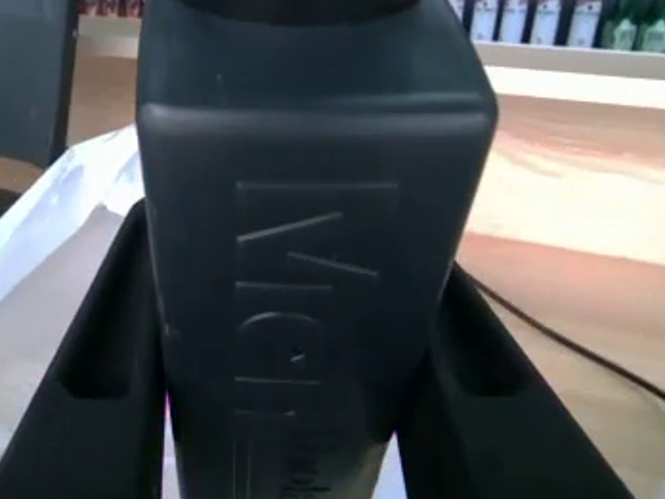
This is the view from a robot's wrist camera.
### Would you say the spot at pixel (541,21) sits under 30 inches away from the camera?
no

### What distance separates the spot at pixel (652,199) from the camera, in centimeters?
56.4 centimeters

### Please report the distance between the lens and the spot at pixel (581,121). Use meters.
0.554 meters

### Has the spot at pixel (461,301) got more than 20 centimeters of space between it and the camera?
no

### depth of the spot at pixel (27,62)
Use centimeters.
39.9 centimeters

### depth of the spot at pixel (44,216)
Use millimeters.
329 millimeters

